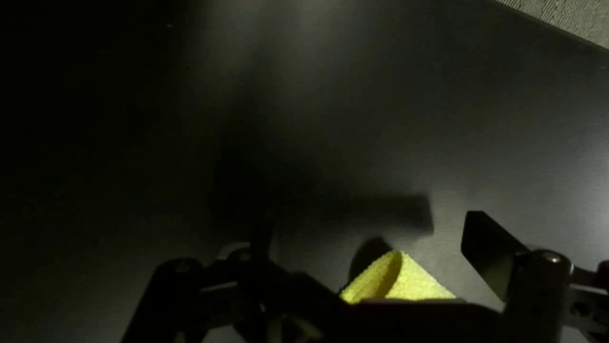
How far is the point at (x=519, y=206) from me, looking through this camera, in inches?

The camera is 7.5 inches from the point at (x=519, y=206).

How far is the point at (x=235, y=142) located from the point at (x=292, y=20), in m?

Estimated: 0.062 meters.

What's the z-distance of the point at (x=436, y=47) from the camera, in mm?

176 millimeters or so.

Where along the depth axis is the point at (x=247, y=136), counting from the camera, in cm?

About 16.3 centimeters from the camera.

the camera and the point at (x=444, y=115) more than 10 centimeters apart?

yes

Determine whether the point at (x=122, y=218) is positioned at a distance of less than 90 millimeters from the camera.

no

